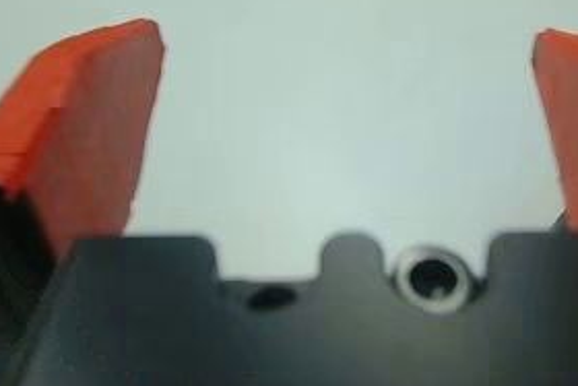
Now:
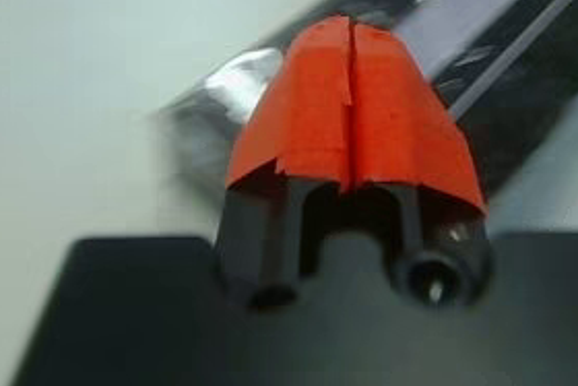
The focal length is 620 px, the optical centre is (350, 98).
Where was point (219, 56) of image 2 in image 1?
hidden
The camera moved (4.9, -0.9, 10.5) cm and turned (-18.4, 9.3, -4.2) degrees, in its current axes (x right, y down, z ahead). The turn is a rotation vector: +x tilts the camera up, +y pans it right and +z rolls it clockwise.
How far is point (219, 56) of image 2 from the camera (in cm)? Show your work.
Match in image 1: hidden, so can't triangulate
Depth ≈ 14.2 cm
